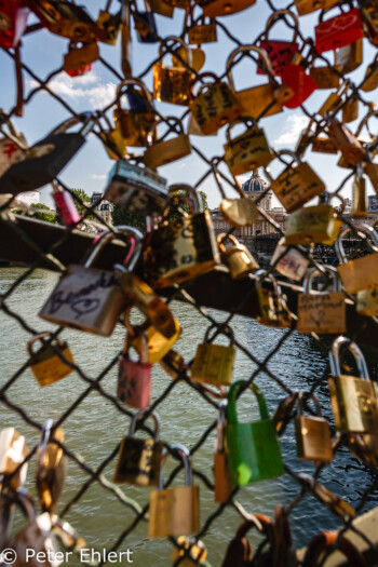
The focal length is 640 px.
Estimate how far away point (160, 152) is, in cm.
46.4
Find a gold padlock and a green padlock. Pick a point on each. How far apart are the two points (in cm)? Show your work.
Gold padlock: pixel (50, 467), depth: about 43.9 cm
Green padlock: pixel (252, 442), depth: about 44.7 cm
Difference in the image plane: about 14.0 cm
Depth difference = 44.7 - 43.9 = 0.8 cm
Total distance = sqrt(difference in the image plane^2 + depth difference^2) = sqrt(14.0^2 + 0.8^2) = 14.0 cm
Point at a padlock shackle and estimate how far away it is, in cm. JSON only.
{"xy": [233, 401], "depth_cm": 47.2}
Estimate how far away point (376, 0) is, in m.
0.513
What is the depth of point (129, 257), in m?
0.450
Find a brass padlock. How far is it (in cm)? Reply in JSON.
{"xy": [180, 244], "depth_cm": 43.5}
